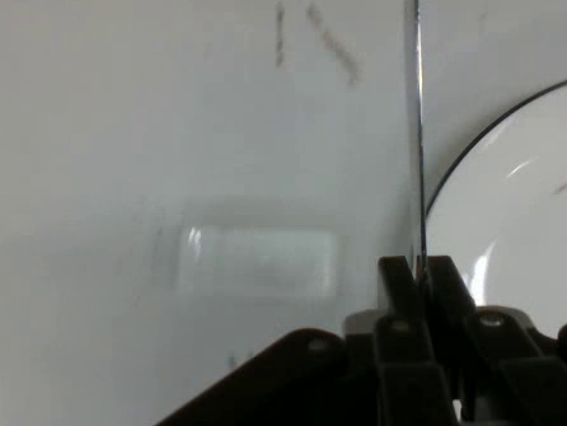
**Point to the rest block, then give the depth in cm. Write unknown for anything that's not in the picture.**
(257, 260), 36.4 centimetres

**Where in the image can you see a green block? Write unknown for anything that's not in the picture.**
unknown

